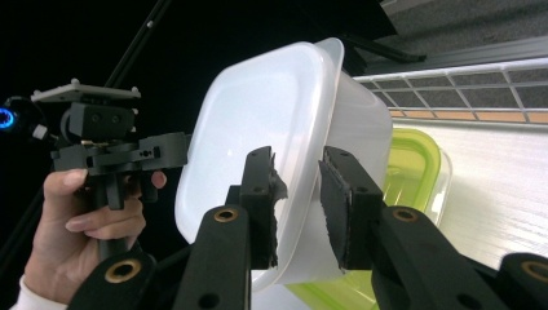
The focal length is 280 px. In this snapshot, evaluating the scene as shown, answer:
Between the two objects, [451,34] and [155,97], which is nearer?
[155,97]

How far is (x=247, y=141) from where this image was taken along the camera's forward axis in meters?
0.149

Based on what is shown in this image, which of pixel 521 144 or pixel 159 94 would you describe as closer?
pixel 521 144

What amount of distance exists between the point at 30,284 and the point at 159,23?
1069 millimetres

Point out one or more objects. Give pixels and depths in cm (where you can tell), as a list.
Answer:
- yellow-green lid (412,160): 15.7 cm
- wire wall (465,80)

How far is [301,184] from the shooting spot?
0.314 feet

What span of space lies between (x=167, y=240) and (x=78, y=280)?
45.77 inches

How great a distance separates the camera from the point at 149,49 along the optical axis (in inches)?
43.16

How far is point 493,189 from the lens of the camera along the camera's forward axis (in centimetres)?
15.9

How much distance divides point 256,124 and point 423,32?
71.78 inches

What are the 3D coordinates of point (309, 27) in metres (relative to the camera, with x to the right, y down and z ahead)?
(0.184, -0.650, 1.433)

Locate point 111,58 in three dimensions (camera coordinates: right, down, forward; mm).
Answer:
(-608, -361, 1050)

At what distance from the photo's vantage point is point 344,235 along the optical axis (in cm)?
7.4

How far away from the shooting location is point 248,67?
0.531 ft

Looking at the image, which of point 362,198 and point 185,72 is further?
point 185,72

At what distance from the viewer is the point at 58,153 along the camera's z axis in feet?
0.736

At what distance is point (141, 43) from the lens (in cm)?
106.9

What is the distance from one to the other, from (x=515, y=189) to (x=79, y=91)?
12.35 inches
